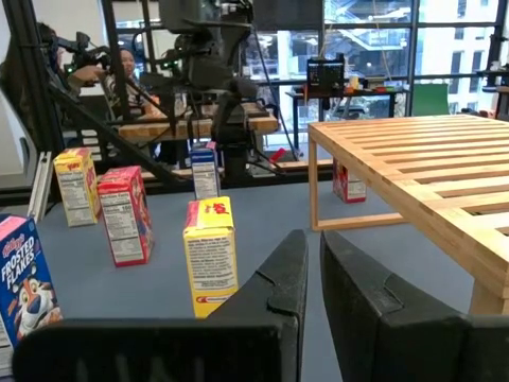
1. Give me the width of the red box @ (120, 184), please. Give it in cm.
About 5.6 cm, judging by the image.
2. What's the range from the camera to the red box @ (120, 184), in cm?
Looks like 43.5 cm.
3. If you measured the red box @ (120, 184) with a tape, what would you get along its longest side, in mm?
About 131 mm.
